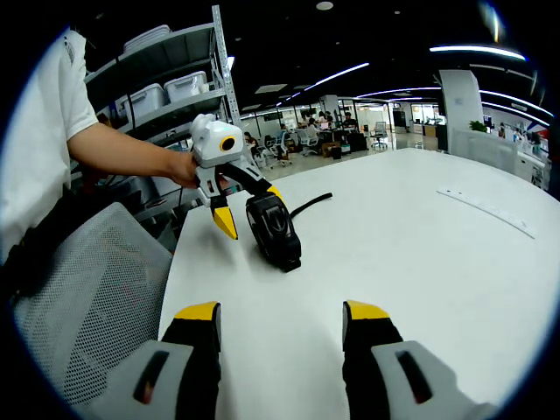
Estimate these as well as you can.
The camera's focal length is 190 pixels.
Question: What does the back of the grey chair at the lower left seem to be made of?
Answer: Mesh fabric

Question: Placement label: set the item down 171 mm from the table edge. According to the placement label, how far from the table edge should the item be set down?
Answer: The item should be set down 171 mm from the table edge.

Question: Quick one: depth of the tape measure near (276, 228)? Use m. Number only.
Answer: 0.22

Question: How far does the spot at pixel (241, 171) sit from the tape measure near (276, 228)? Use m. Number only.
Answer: 0.14

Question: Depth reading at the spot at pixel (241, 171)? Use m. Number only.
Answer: 0.30

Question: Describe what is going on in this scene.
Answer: A person in a white top is holding a white gripper with yellow tips next to a black object on a white table. Another pair of yellow-tipped gripper fingers reaches in from the bottom of the view. Behind the table is a large office with shelves, desks, people and strip lights.

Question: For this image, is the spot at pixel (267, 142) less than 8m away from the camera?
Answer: yes

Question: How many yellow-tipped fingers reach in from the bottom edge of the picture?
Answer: There are two yellow-tipped fingers at the bottom edge.

